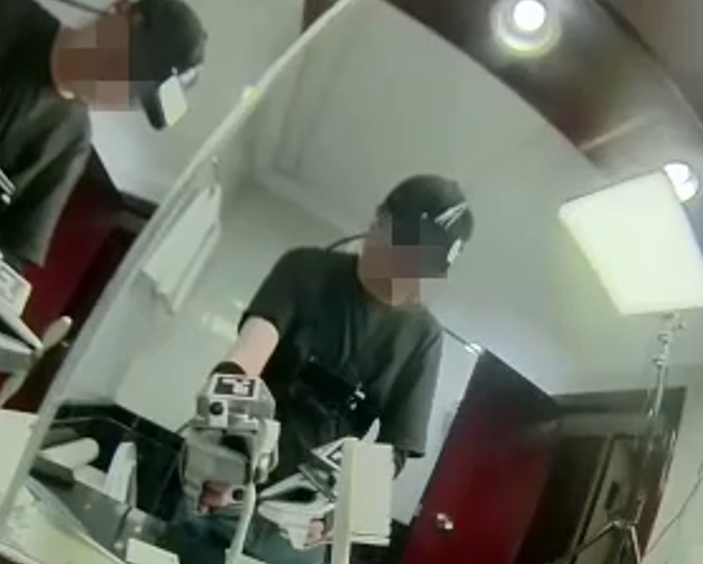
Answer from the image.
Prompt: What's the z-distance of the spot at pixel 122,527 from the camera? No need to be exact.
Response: 49 centimetres

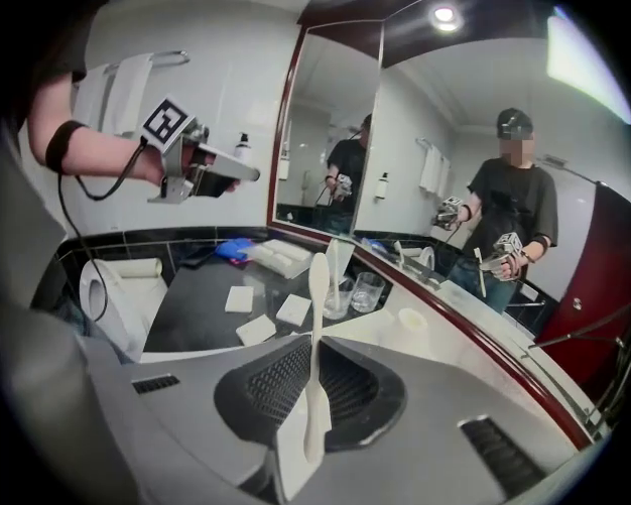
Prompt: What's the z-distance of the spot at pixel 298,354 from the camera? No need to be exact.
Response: 9 centimetres

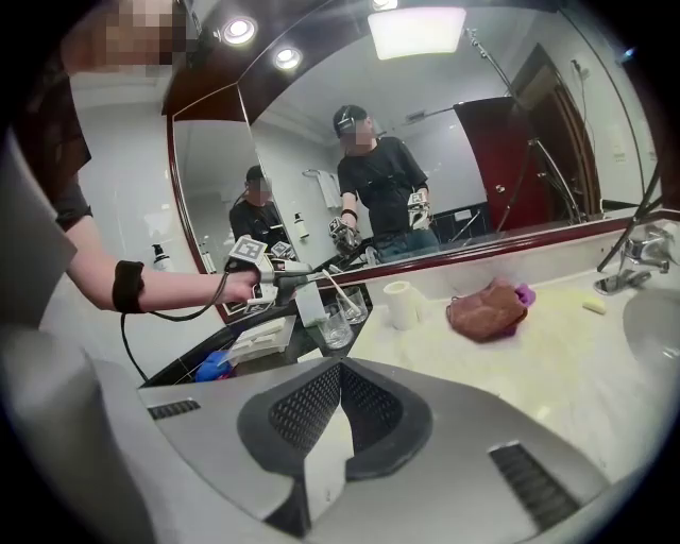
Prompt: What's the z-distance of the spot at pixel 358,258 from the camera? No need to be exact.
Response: 169 centimetres

